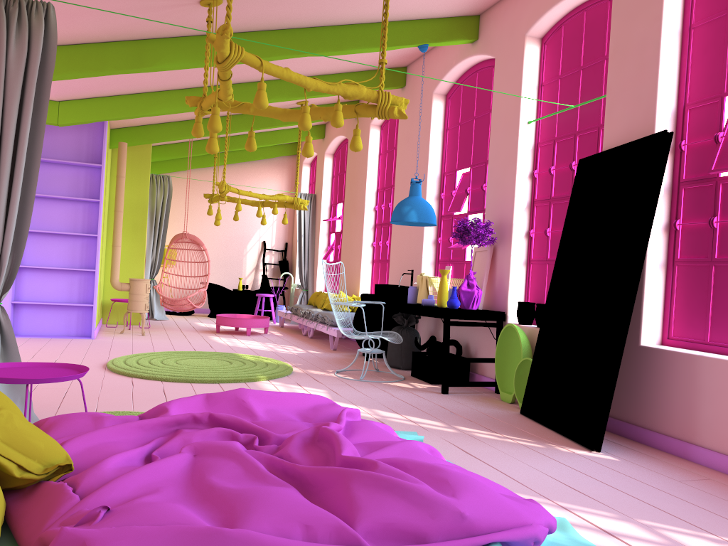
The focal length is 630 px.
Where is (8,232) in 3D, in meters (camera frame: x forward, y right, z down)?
(4.04, -2.28, -0.31)

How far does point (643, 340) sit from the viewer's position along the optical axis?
15.3 feet

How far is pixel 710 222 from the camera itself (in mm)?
4344

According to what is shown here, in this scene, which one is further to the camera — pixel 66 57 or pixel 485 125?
pixel 485 125

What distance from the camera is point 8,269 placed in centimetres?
413

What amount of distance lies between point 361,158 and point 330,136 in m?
2.04

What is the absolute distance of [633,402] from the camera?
468cm

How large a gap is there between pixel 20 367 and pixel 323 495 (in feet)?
8.06

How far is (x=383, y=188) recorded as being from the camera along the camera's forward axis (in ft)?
33.6

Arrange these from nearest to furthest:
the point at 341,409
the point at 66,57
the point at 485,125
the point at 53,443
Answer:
1. the point at 53,443
2. the point at 341,409
3. the point at 66,57
4. the point at 485,125

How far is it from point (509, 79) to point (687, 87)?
85.4 inches

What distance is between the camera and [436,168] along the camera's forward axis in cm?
826

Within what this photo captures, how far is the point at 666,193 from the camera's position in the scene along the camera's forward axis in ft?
15.4

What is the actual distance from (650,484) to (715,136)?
2.43 m

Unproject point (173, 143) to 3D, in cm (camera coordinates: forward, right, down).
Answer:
(1185, -357, -256)

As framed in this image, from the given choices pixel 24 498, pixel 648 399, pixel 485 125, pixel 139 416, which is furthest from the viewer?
pixel 485 125

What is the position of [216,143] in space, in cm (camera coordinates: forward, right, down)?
(479, -112, -104)

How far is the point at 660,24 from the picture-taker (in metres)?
4.65

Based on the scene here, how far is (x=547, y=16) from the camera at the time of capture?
6043mm

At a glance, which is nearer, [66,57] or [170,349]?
[66,57]

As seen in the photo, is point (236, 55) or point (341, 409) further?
point (236, 55)

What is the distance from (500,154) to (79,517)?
5683 millimetres

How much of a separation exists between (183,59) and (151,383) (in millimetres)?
3087
